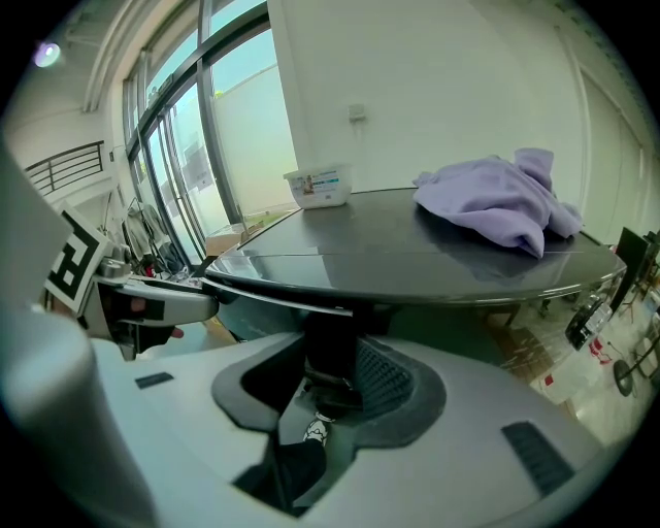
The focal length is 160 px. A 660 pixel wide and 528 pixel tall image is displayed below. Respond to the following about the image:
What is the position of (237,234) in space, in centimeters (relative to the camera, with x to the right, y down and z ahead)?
(-63.9, -16.8, 97.7)

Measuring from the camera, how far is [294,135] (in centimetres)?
71.2

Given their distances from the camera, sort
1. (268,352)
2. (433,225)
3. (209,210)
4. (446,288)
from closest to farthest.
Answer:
1. (268,352)
2. (446,288)
3. (433,225)
4. (209,210)

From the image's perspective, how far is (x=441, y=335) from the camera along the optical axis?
94 mm

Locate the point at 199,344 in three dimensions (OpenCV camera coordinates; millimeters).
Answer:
(-1064, 704, 947)

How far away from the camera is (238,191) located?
4.256 feet

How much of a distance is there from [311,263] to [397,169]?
83.0cm

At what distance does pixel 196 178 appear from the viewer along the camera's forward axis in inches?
51.21

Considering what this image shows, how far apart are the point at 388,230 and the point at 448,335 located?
11.4cm

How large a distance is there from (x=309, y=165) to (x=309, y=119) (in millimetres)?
258

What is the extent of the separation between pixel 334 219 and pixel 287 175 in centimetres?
20.2

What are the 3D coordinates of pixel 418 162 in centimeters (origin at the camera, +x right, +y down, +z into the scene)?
(45.5, -49.8, 66.3)

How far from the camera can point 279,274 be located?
0.433 feet

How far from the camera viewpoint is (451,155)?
1.938ft

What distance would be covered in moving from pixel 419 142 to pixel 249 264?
3.015 feet

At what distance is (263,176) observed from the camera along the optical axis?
3.836 ft

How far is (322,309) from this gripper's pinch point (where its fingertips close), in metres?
0.016

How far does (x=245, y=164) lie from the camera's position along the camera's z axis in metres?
1.141

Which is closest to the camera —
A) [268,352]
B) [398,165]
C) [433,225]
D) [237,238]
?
[268,352]

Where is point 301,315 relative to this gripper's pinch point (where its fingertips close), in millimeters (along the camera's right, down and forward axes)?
(-15, -10, 6)

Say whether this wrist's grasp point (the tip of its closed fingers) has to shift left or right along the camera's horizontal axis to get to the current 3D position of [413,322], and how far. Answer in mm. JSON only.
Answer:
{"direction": "right", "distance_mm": 65}

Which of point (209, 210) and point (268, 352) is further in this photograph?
point (209, 210)

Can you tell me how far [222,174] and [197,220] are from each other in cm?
86.8

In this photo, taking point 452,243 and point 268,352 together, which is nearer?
point 268,352

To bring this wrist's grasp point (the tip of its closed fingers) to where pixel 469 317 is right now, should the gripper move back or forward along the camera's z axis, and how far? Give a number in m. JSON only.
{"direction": "back", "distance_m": 0.026}

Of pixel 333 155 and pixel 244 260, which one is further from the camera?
pixel 333 155

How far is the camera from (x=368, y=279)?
112mm
